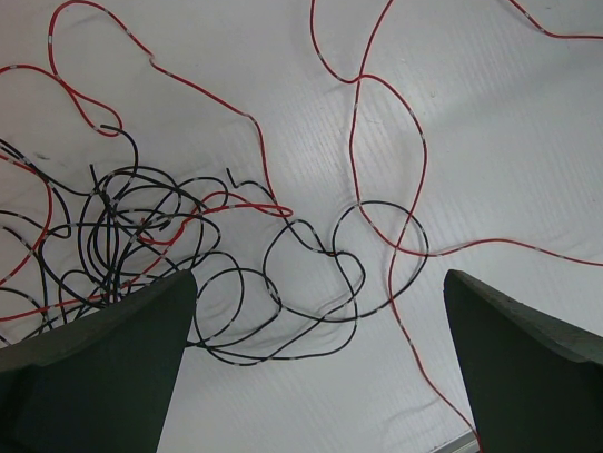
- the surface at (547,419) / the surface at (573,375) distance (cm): 1.4
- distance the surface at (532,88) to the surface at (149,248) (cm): 23.8
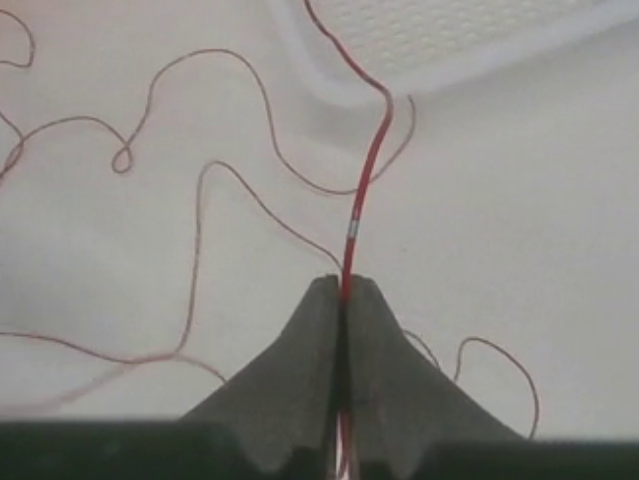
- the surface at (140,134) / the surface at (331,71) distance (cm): 14.4
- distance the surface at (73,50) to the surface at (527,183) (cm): 34.8
